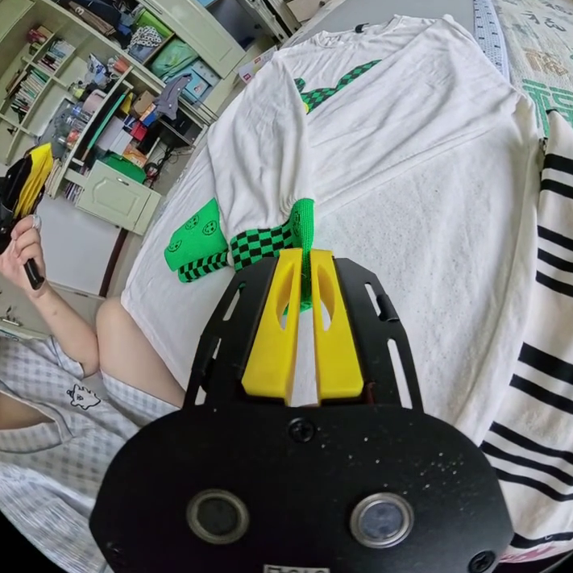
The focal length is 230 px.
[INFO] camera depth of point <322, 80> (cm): 29.0
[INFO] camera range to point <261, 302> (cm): 8.9
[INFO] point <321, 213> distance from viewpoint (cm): 22.8
